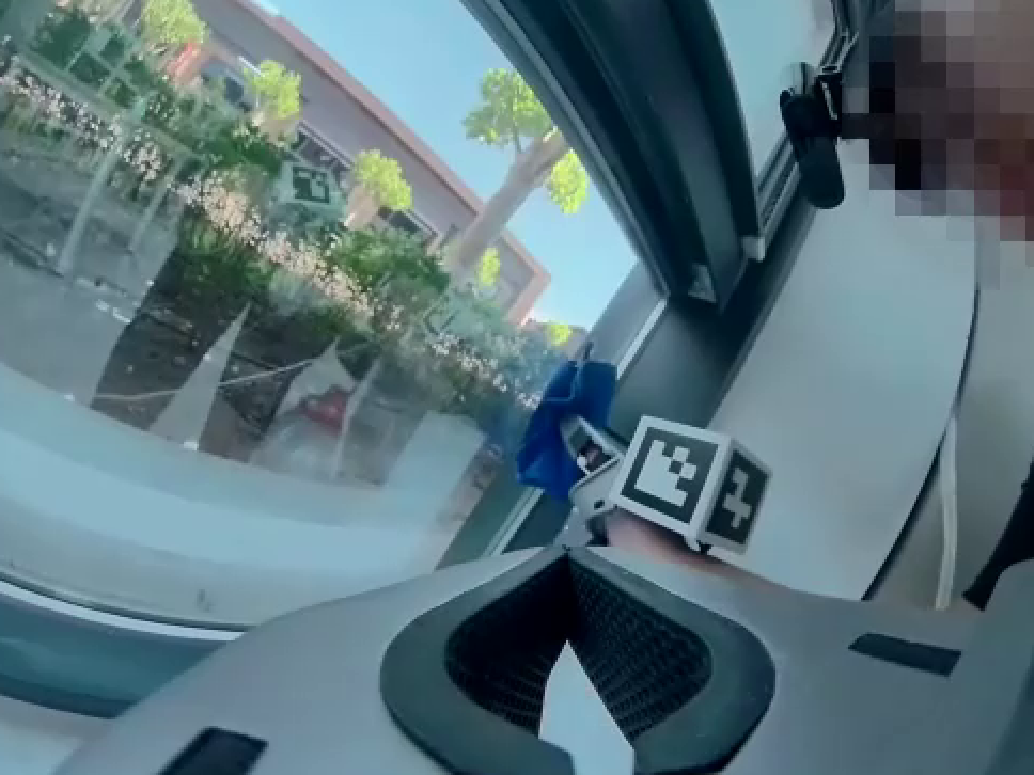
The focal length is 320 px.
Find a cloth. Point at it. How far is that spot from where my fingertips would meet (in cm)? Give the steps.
Where the fingertips would meet: pixel (581, 537), depth: about 11.0 cm
Cloth: pixel (556, 421), depth: about 32.6 cm
Ahead = object depth - fingertip depth = 32.6 - 11.0 = 21.6 cm
Right of the fingertips: about -1.0 cm
Down from the fingertips: about -2.0 cm
Distance = sqrt(ahead^2 + right^2 + down^2) = sqrt(21.6^2 + (-1.0)^2 + (-2.0)^2) = 21.7 cm
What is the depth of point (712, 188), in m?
0.264
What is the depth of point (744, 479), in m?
0.182
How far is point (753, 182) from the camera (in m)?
0.263
